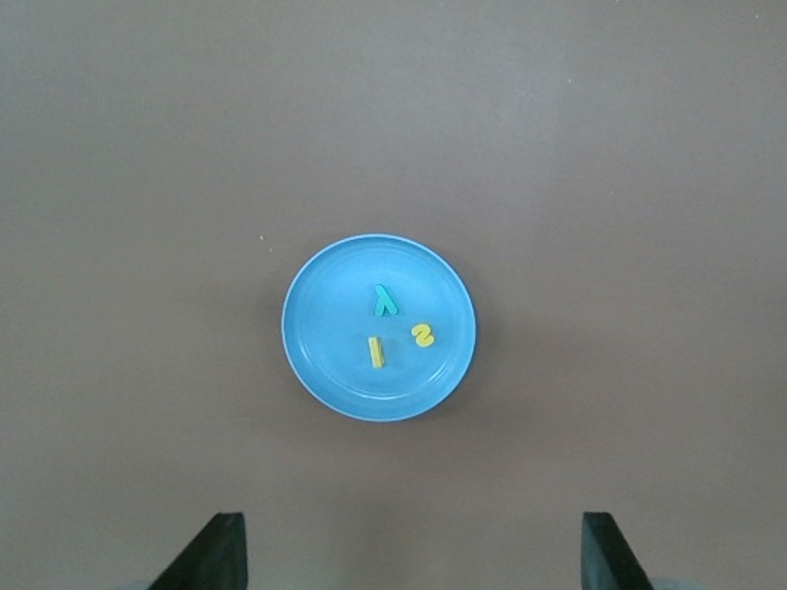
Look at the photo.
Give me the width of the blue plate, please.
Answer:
198 mm
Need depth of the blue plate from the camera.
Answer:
598 mm
